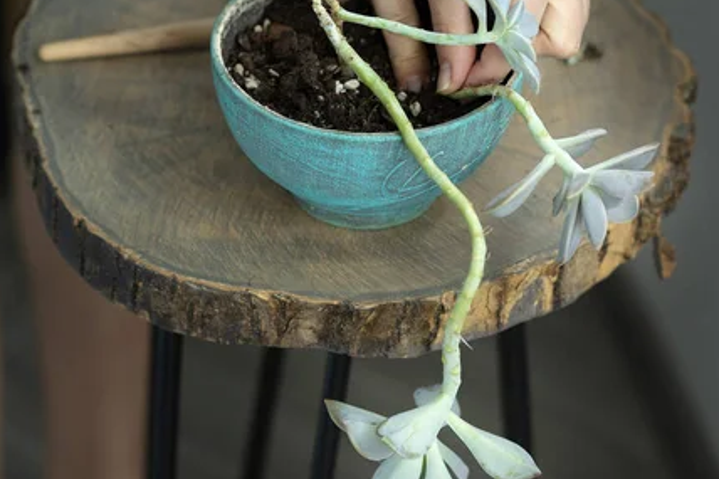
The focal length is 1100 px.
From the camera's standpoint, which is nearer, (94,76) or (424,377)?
(94,76)

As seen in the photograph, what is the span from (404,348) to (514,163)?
0.17 m

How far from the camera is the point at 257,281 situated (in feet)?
2.18

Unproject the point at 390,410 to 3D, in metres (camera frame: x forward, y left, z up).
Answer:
(1.38, -0.04, -0.21)

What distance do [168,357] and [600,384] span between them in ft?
2.72

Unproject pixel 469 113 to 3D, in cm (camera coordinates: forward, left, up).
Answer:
(63, -6, 7)

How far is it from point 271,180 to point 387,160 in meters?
0.14

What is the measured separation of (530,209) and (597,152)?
0.27ft

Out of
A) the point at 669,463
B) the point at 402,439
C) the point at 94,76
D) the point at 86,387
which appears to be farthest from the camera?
the point at 669,463

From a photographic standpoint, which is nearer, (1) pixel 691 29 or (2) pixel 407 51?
(2) pixel 407 51

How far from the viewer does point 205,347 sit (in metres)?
1.48

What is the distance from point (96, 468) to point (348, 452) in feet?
1.08

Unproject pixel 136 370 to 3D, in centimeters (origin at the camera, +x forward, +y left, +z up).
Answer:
(114, 23, -14)

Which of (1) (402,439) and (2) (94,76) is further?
(2) (94,76)

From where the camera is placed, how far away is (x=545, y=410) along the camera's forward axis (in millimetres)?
1429

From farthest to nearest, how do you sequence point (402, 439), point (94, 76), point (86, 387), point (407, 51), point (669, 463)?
1. point (669, 463)
2. point (86, 387)
3. point (94, 76)
4. point (407, 51)
5. point (402, 439)

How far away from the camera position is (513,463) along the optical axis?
0.53 m

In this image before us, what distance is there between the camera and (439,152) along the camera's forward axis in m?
0.63

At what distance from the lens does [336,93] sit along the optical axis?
661mm

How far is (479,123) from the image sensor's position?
0.63 metres

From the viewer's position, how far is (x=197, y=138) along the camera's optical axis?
0.77 m

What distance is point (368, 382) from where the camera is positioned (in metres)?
1.42

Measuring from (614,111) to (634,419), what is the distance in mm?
732
